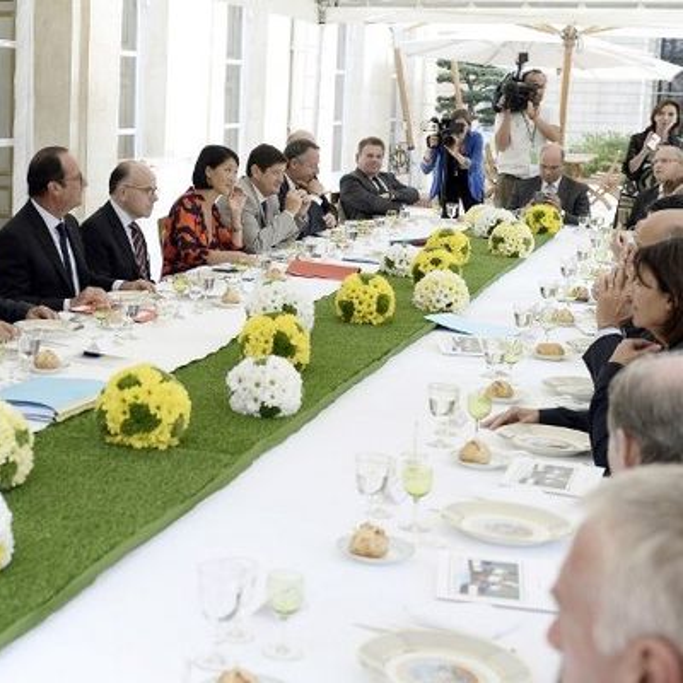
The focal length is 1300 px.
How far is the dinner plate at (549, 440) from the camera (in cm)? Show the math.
Edges: (495, 430), (590, 444)
Physical size ≈ 23.2 cm
Size in the image = sqrt((590 - 495)^2 + (444 - 430)^2) = 96 px
Distance = focal length * physical size / size in the image = 1300 * 23.2 / 96 = 314.2 cm
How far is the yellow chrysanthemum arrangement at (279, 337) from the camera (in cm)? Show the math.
Edges: (238, 341), (311, 341)
Physical size ≈ 21.0 cm
Size in the image = 311 - 238 = 73 px
Distance = focal length * physical size / size in the image = 1300 * 21.0 / 73 = 374.0 cm
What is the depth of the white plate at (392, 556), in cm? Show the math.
Edges: (337, 547), (414, 548)
Physical size ≈ 13.9 cm
Size in the image = sqrt((414 - 337)^2 + (548 - 547)^2) = 77 px
Distance = focal length * physical size / size in the image = 1300 * 13.9 / 77 = 234.7 cm
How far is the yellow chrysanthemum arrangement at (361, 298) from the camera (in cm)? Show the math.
Edges: (334, 299), (396, 299)
Physical size ≈ 22.8 cm
Size in the image = 396 - 334 = 62 px
Distance = focal length * physical size / size in the image = 1300 * 22.8 / 62 = 478.1 cm
